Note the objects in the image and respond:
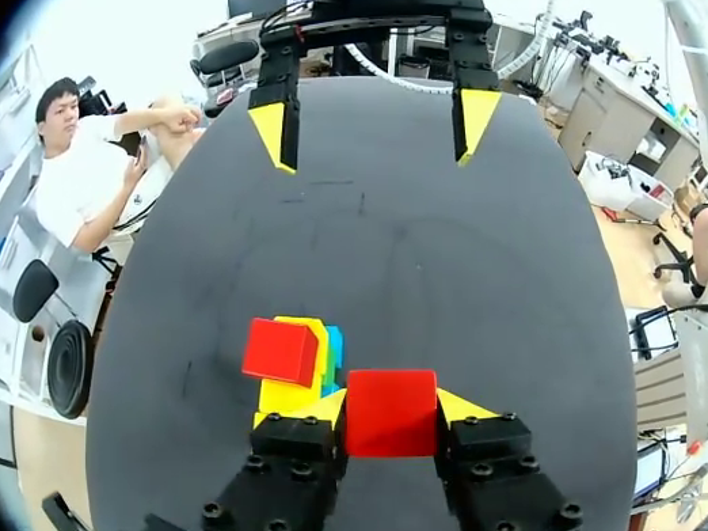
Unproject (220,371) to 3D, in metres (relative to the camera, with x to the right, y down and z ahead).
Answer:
(-0.134, 0.100, 0.245)

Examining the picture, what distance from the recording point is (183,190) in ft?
1.27

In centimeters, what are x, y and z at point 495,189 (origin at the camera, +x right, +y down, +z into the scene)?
(18.6, -10.5, 33.9)

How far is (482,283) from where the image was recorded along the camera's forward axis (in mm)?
272

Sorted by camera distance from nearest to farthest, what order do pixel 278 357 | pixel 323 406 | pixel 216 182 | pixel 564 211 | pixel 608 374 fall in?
pixel 323 406
pixel 278 357
pixel 608 374
pixel 564 211
pixel 216 182

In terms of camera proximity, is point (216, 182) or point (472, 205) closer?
point (472, 205)

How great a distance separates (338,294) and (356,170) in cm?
17.9

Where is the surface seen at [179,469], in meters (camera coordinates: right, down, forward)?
(-0.185, 0.195, 0.192)

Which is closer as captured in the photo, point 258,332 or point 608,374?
point 258,332

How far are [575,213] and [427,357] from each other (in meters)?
0.30

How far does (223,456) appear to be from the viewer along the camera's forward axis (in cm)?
20.2

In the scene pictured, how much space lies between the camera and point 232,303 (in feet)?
0.92

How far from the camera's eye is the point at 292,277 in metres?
0.29

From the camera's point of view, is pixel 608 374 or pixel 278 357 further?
pixel 608 374

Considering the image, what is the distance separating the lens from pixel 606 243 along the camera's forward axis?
1157 millimetres

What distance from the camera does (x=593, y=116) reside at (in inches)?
44.36

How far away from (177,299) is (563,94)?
2819mm

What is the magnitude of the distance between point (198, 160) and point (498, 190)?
481mm

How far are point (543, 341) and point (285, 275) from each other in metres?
0.28

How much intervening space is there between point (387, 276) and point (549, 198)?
0.881 feet

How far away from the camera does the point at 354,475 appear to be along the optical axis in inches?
7.50

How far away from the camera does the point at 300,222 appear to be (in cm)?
33.0

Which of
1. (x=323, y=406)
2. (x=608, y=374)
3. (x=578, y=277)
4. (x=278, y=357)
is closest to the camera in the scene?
(x=323, y=406)
